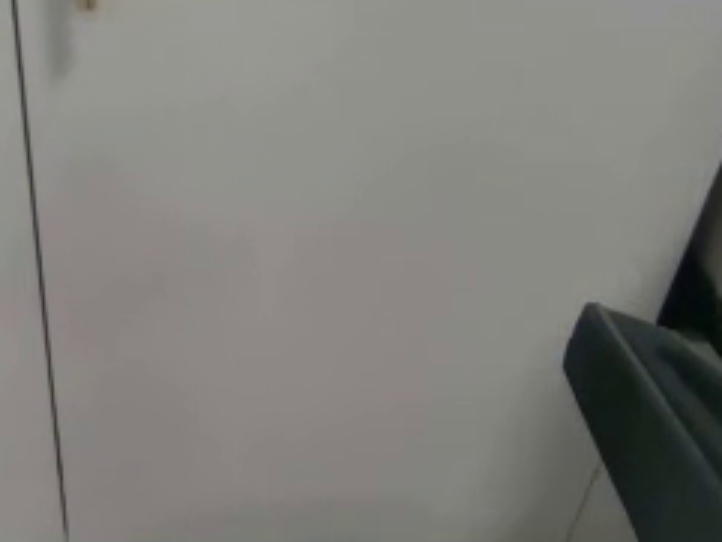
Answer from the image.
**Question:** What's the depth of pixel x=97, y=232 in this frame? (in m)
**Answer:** 0.564 m

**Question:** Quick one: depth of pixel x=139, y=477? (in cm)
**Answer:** 68.4 cm

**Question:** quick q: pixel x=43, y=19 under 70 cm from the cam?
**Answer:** yes

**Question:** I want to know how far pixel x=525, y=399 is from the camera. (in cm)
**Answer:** 69.7 cm

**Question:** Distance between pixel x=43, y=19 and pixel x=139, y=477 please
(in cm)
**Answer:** 33.7 cm

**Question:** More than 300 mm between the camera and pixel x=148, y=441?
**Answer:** yes

